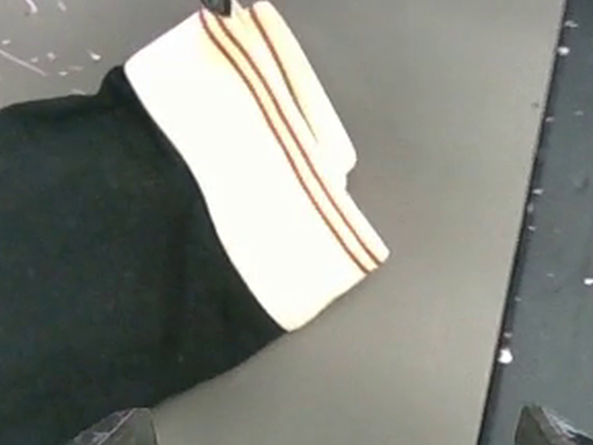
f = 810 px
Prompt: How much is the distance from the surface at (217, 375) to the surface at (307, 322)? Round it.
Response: 1 inch

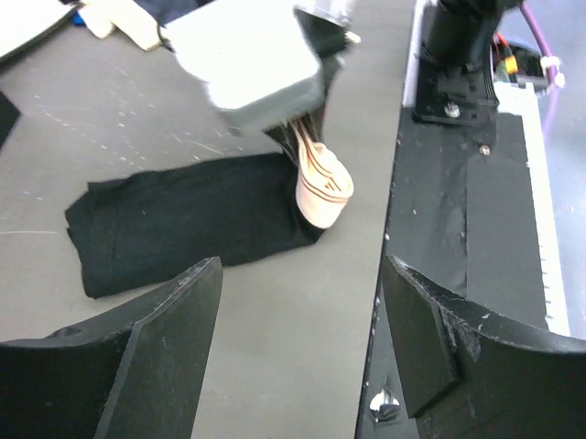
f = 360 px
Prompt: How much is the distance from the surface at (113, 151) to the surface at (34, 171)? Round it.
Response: 3 inches

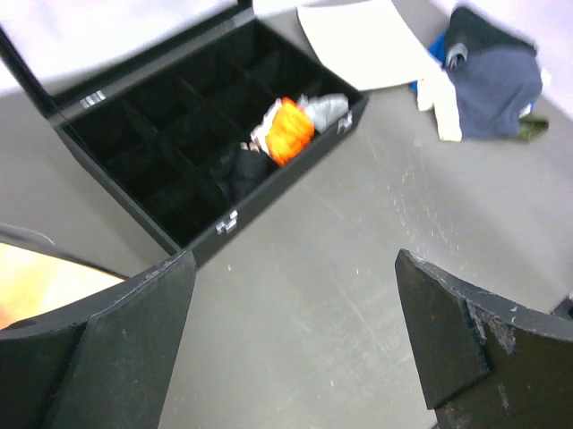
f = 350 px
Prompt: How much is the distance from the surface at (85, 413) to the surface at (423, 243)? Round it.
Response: 19 inches

